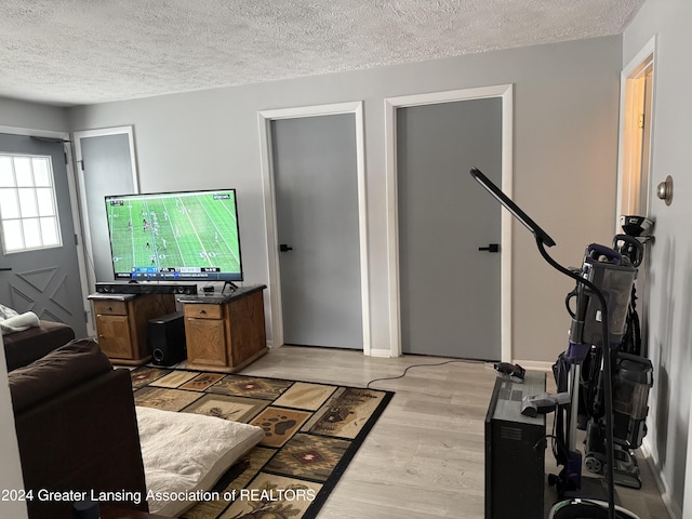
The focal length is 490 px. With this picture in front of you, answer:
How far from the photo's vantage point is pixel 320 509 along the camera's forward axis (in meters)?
2.21

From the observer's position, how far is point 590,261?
200 cm

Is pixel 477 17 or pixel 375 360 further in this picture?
pixel 375 360

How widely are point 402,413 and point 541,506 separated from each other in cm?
128

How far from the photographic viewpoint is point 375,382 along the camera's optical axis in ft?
11.9

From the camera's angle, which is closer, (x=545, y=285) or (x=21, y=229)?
(x=545, y=285)

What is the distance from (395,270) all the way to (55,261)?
3353 millimetres

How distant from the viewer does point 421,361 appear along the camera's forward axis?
3.99 metres

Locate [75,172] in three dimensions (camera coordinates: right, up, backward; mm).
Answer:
(-2775, 892, -5031)

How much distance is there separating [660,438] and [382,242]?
7.53ft

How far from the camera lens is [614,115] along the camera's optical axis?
11.0 ft

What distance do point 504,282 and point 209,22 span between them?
2.65 metres

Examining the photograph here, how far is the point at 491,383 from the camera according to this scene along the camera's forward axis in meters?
3.49

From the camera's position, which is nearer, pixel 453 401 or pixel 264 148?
pixel 453 401

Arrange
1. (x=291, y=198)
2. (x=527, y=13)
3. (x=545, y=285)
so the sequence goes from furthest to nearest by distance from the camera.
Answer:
(x=291, y=198) → (x=545, y=285) → (x=527, y=13)

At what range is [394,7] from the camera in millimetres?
2594

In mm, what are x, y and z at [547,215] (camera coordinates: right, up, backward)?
(1462, 317, -3559)

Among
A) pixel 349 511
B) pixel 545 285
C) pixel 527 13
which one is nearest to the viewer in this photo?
pixel 349 511

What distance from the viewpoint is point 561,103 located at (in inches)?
136

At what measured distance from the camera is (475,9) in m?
2.67

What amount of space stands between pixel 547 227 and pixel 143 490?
3.01 meters

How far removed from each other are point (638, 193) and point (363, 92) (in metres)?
2.10

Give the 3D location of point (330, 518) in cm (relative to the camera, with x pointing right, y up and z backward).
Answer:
(-7, -113, -214)
